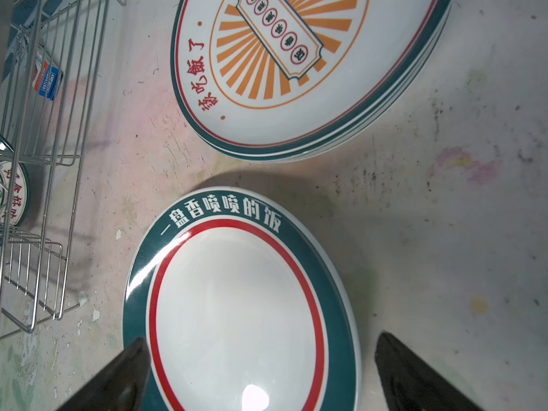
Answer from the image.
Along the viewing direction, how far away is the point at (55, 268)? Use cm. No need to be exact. about 30 centimeters
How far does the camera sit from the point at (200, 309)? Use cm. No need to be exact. about 19 centimeters
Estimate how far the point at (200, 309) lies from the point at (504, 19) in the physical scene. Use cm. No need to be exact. about 26 centimeters
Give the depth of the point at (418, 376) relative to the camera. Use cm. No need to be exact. about 7 centimeters
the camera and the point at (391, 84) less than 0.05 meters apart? no
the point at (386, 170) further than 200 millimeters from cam no
